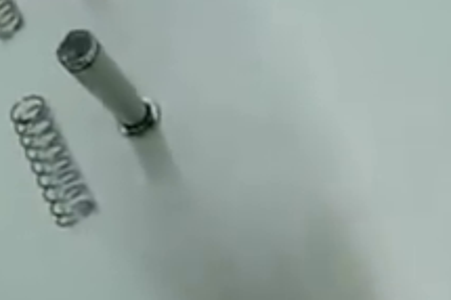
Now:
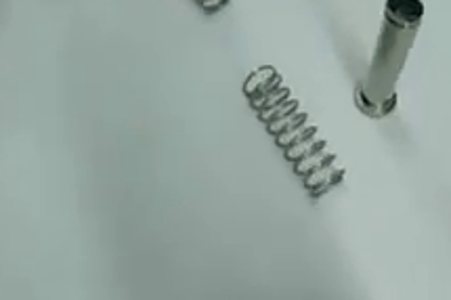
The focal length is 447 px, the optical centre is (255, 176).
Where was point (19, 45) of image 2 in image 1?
out of view
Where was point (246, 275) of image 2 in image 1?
[23, 293]
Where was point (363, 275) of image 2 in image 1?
[118, 299]
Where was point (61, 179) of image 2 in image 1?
out of view
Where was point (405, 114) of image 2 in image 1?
[172, 130]
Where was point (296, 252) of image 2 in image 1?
[61, 274]
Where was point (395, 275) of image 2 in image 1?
out of view
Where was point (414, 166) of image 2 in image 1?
[173, 188]
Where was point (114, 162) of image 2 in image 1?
out of view
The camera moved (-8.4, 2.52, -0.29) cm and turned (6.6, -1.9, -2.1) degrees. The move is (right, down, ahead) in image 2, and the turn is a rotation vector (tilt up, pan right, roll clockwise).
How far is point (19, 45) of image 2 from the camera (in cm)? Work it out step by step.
In image 1: out of view, so can't triangulate
Depth by eye ≈ 19.6 cm
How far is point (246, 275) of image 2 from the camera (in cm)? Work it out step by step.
In image 1: (23, 293)
Lens distortion: too large to triangulate
Depth by eye ≈ 15.2 cm
